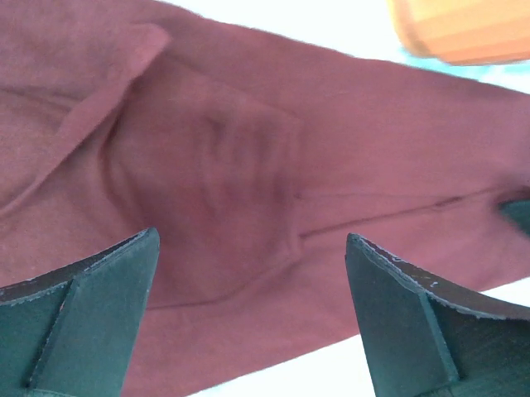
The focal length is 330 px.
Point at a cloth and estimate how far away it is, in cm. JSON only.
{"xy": [262, 146], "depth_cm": 23.2}
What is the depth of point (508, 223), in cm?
38.6
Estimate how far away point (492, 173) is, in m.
0.352
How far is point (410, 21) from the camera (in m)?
0.230
